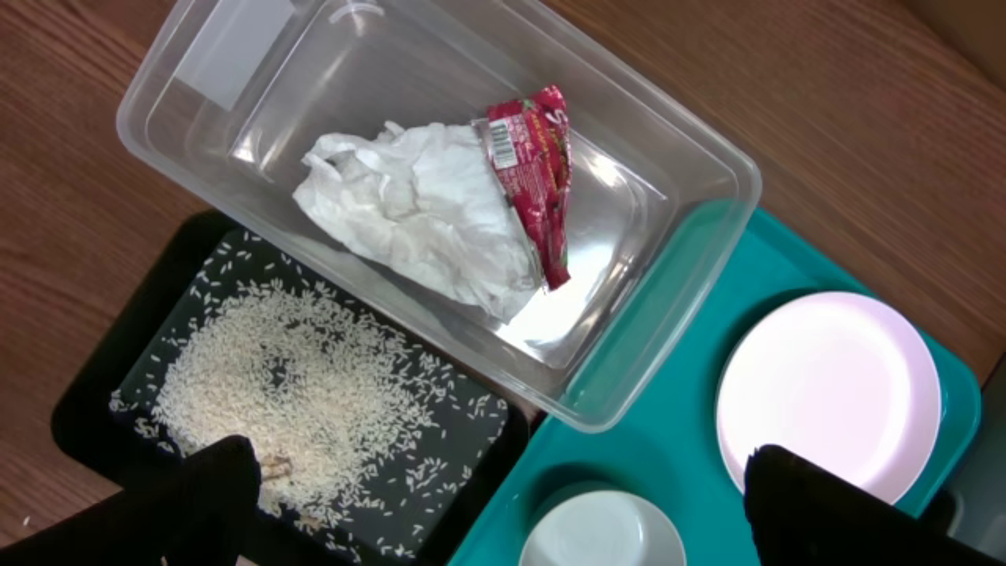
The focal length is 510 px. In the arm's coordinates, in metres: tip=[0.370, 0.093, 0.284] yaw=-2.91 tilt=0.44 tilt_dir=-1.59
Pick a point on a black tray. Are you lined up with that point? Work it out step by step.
Black tray: at (99, 441)
Spot straight below the gripper: (459, 316)
Gap right in the picture ≈ -0.252 m
Gap up in the picture ≈ -0.089 m
Picture right, in the arm's axes = (cos(yaw), sin(yaw)) = (cos(-2.91), sin(-2.91)) = (-0.973, -0.230)
Picture up, in the arm's axes = (-sin(yaw), cos(yaw)) = (0.230, -0.973)
Move = gap right × picture right + gap up × picture up = -0.252 × (-0.973, -0.230) + (-0.089) × (0.230, -0.973) = (0.225, 0.145) m
Target = tip + move = (0.370, 0.093) + (0.225, 0.145) = (0.595, 0.238) m
Distance to move = √(0.225² + 0.145²) = 0.268 m
Lined up (within 0.02 m)? 0.268 ≥ 0.02, so no
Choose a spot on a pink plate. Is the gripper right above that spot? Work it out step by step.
Pink plate: at (829, 387)
Spot straight below the gripper: (459, 316)
Gap right in the picture ≈ 0.298 m
Gap up in the picture ≈ -0.057 m
Picture right, in the arm's axes = (cos(yaw), sin(yaw)) = (cos(-2.91), sin(-2.91)) = (-0.973, -0.230)
Picture up, in the arm's axes = (-sin(yaw), cos(yaw)) = (0.230, -0.973)
Move = gap right × picture right + gap up × picture up = 0.298 × (-0.973, -0.230) + (-0.057) × (0.230, -0.973) = (-0.303, -0.013) m
Target = tip + move = (0.370, 0.093) + (-0.303, -0.013) = (0.067, 0.080) m
Distance to move = √((-0.303)² + (-0.013)²) = 0.303 m
Lined up (within 0.02 m)? 0.303 ≥ 0.02, so no
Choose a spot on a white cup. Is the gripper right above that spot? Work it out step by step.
White cup: at (605, 529)
Spot straight below the gripper: (459, 316)
Gap right in the picture ≈ 0.115 m
Gap up in the picture ≈ -0.166 m
Picture right, in the arm's axes = (cos(yaw), sin(yaw)) = (cos(-2.91), sin(-2.91)) = (-0.973, -0.230)
Picture up, in the arm's axes = (-sin(yaw), cos(yaw)) = (0.230, -0.973)
Move = gap right × picture right + gap up × picture up = 0.115 × (-0.973, -0.230) + (-0.166) × (0.230, -0.973) = (-0.150, 0.135) m
Target = tip + move = (0.370, 0.093) + (-0.150, 0.135) = (0.220, 0.228) m
Distance to move = √((-0.150)² + 0.135²) = 0.202 m
Lined up (within 0.02 m)? 0.202 ≥ 0.02, so no
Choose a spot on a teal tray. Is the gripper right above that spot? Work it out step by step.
Teal tray: at (654, 456)
Spot straight below the gripper: (459, 316)
Gap right in the picture ≈ 0.155 m
Gap up in the picture ≈ -0.111 m
Picture right, in the arm's axes = (cos(yaw), sin(yaw)) = (cos(-2.91), sin(-2.91)) = (-0.973, -0.230)
Picture up, in the arm's axes = (-sin(yaw), cos(yaw)) = (0.230, -0.973)
Move = gap right × picture right + gap up × picture up = 0.155 × (-0.973, -0.230) + (-0.111) × (0.230, -0.973) = (-0.176, 0.072) m
Target = tip + move = (0.370, 0.093) + (-0.176, 0.072) = (0.194, 0.165) m
Distance to move = √((-0.176)² + 0.072²) = 0.190 m
Lined up (within 0.02 m)? 0.190 ≥ 0.02, so no
